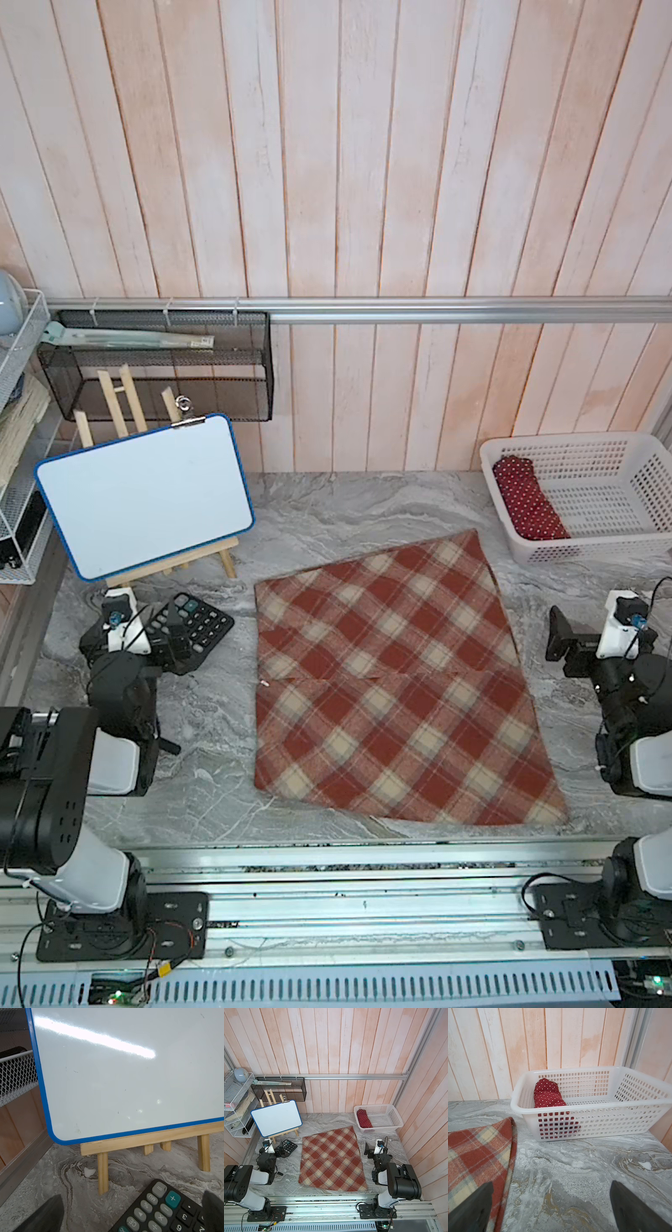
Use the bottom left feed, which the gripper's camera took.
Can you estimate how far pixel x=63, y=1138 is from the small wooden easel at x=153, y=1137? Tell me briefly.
A string stretched from the small wooden easel at x=153, y=1137 to pixel x=63, y=1138 would measure 11.8 centimeters.
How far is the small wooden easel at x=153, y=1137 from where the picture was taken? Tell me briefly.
The distance from the camera to the small wooden easel at x=153, y=1137 is 19.5 centimeters.
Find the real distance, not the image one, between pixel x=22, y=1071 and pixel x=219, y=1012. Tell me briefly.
The real-world distance between pixel x=22, y=1071 and pixel x=219, y=1012 is approximately 29.8 centimeters.
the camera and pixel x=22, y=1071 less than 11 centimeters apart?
No.
